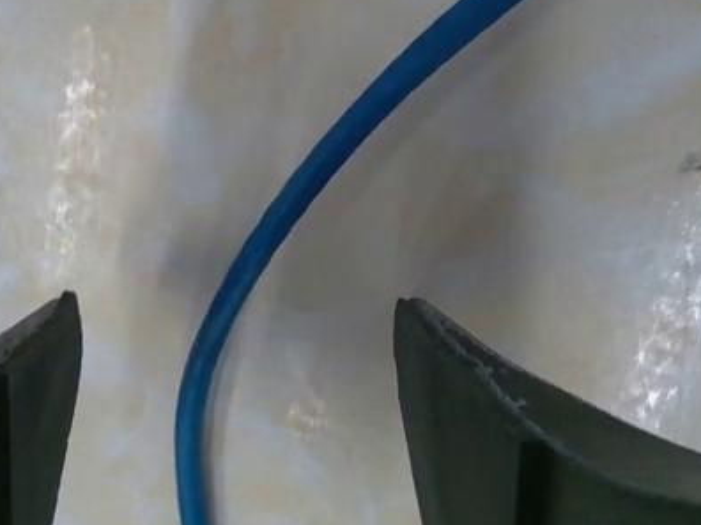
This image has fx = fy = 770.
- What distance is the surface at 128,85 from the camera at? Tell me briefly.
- That's 15.2 centimetres.
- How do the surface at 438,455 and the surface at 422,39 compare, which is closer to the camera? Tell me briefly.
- The closer one is the surface at 438,455.
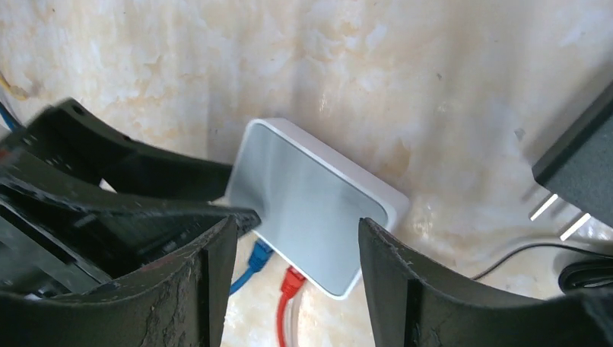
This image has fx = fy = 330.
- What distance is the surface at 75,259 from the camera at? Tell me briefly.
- That's 15.8 centimetres.
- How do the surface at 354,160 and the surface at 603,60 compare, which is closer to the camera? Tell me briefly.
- The closer one is the surface at 603,60.
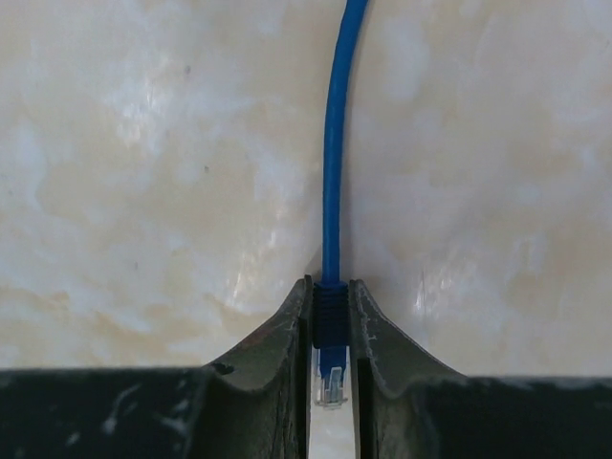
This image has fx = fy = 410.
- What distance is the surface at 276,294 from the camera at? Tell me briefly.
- That's 15.4 centimetres.
